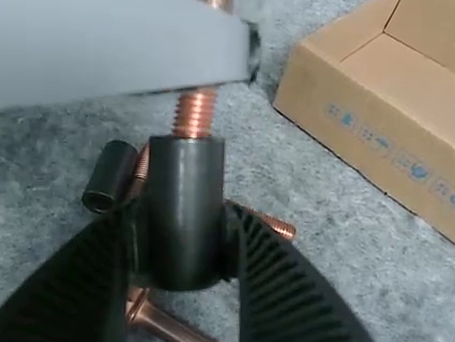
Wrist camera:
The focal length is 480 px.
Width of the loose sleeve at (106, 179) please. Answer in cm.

1.9 centimetres

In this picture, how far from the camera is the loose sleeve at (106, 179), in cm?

22.8 centimetres

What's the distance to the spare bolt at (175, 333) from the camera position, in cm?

18.8 centimetres

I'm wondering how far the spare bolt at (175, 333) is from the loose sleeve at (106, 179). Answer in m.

0.076 metres

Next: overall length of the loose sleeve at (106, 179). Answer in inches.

1.5 inches

